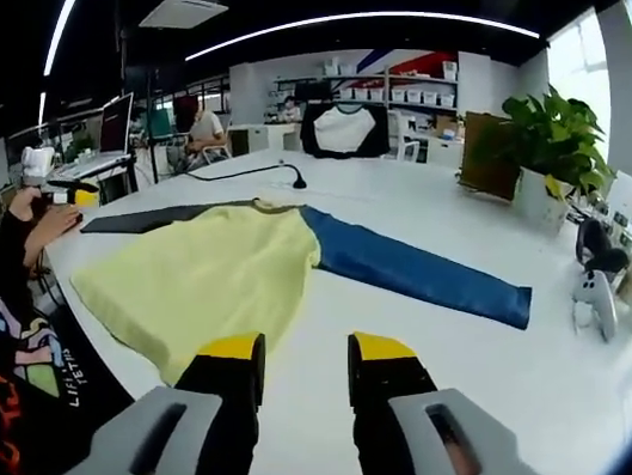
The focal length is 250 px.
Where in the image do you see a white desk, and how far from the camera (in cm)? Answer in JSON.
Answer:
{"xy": [428, 329], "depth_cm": 24.0}

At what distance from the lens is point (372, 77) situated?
439.3 cm

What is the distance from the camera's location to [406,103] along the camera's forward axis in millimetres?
4208

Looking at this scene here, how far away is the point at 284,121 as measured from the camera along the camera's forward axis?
442.1 cm

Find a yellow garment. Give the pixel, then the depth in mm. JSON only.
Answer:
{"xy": [196, 275], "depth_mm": 317}

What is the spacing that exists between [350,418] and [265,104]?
22.395ft

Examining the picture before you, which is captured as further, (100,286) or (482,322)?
(100,286)

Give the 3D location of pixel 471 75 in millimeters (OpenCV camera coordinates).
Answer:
(3086, -3058, 3449)

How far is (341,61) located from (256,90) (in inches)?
96.01

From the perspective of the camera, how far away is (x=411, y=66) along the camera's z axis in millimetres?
4043

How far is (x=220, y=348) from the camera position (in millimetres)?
89

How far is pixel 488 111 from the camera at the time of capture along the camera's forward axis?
3580 millimetres

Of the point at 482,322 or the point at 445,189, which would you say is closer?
the point at 482,322

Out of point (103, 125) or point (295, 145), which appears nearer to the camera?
point (103, 125)

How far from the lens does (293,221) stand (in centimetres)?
45.8

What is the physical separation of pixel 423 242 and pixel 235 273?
306 mm

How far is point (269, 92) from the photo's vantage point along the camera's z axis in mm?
5651

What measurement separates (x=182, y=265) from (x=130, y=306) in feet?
0.353

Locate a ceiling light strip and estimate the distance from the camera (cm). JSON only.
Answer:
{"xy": [357, 16], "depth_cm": 265.6}

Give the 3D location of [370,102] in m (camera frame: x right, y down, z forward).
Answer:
(1.164, -2.771, 4.584)
